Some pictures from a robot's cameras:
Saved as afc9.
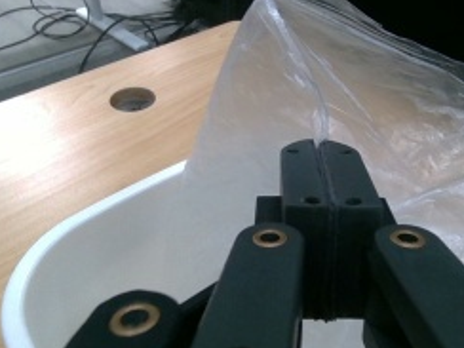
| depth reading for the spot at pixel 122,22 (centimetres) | 197.0 |
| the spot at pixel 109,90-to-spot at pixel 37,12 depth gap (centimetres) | 157.6 |
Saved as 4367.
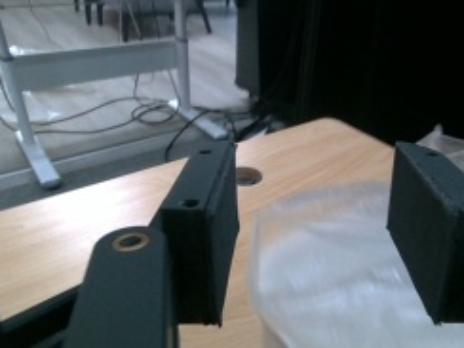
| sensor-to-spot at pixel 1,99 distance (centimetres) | 216.5 |
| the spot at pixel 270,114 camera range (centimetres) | 205.3 |
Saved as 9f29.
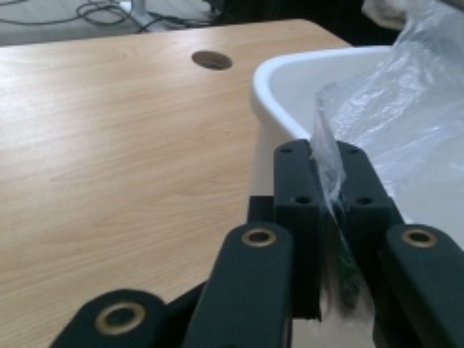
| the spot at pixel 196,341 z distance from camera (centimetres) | 5.3 |
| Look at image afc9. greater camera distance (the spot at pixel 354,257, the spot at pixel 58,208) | spot at pixel 58,208 |
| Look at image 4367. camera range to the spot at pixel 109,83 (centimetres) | 257.7 |
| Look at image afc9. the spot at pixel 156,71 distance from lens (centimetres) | 53.2 |
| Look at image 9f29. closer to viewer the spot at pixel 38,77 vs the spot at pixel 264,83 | spot at pixel 264,83 |
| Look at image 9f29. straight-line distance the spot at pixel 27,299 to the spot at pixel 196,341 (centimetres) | 22.3 |
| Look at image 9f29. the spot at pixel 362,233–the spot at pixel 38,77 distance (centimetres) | 40.9 |
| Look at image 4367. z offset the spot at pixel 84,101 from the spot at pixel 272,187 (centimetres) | 179.2 |
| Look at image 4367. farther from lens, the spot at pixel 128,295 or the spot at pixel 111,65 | spot at pixel 111,65 |
